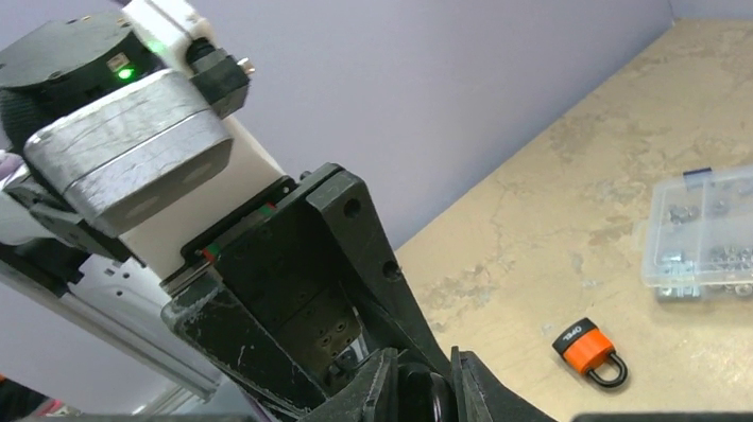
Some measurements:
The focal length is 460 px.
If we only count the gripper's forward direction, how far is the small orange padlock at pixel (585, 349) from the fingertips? I'd say 154 millimetres.
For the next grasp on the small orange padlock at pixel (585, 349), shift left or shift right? For the small orange padlock at pixel (585, 349), it's right.
